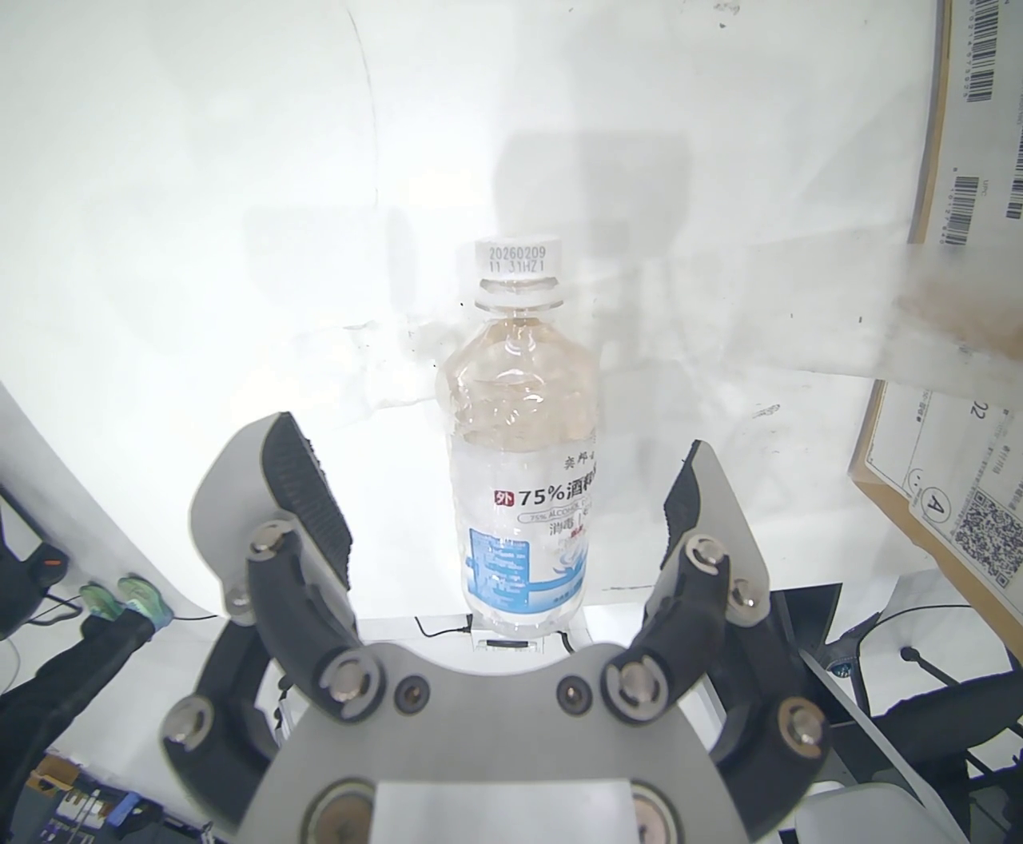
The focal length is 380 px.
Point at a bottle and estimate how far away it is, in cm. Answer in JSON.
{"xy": [516, 394], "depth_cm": 13.2}
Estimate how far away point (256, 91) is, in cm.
13.4
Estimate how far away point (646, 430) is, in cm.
19.8
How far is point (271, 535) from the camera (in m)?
0.081
